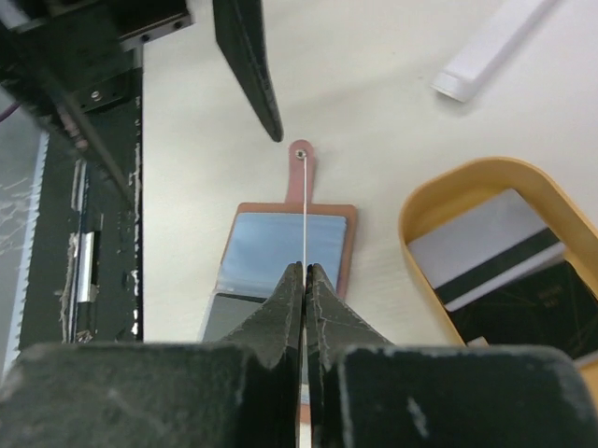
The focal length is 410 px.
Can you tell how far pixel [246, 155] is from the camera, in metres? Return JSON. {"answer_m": 0.378}
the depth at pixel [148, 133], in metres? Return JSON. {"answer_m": 0.428}
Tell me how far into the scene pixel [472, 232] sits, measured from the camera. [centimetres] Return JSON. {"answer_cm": 26.9}
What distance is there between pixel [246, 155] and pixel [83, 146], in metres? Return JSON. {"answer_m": 0.202}
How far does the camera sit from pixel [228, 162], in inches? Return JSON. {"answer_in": 14.9}
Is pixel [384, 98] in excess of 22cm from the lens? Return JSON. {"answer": true}
